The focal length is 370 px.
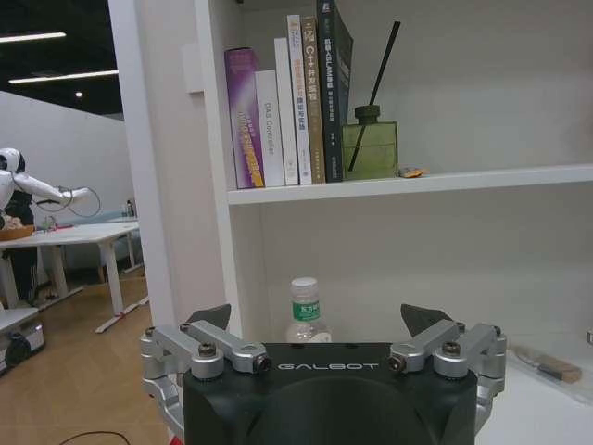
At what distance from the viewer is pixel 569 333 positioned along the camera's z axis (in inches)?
29.01

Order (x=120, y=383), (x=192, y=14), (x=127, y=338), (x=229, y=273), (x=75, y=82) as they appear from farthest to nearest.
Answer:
(x=75, y=82) > (x=127, y=338) > (x=120, y=383) > (x=192, y=14) > (x=229, y=273)

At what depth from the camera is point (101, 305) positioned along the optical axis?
11.151 ft

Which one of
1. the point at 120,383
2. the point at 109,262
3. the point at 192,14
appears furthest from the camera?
the point at 109,262

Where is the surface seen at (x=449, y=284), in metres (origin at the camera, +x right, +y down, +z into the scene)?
(0.311, 0.115, 0.744)

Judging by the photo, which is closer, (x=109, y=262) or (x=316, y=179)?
(x=316, y=179)

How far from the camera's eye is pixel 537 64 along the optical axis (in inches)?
26.29

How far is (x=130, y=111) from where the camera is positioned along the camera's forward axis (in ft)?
2.390

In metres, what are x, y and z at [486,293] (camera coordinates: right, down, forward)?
(0.387, 0.134, 0.742)

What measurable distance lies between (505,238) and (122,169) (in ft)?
16.971

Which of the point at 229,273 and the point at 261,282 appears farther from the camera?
the point at 261,282

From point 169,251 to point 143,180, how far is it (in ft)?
0.520

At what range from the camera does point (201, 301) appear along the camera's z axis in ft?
2.620

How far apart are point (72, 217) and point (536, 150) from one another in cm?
420.6

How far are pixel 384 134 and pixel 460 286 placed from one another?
1.212 feet

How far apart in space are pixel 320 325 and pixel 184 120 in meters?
0.487

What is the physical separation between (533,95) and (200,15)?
23.82 inches

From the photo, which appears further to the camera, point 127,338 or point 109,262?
point 109,262

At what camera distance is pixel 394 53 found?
0.681 m

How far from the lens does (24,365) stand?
236.1 centimetres

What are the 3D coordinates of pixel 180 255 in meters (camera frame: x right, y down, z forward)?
(-0.253, 0.059, 0.784)

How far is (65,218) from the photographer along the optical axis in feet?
12.222

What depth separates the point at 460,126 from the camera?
69.5 cm
